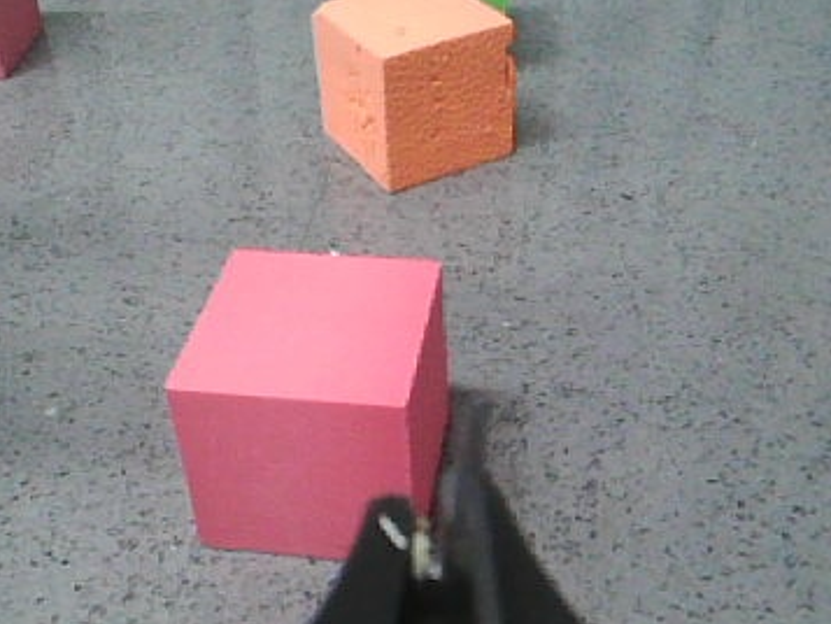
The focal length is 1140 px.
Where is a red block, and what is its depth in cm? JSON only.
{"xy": [308, 387], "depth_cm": 28.2}
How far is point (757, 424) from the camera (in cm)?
34.7
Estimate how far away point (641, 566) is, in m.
0.31
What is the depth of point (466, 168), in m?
0.47
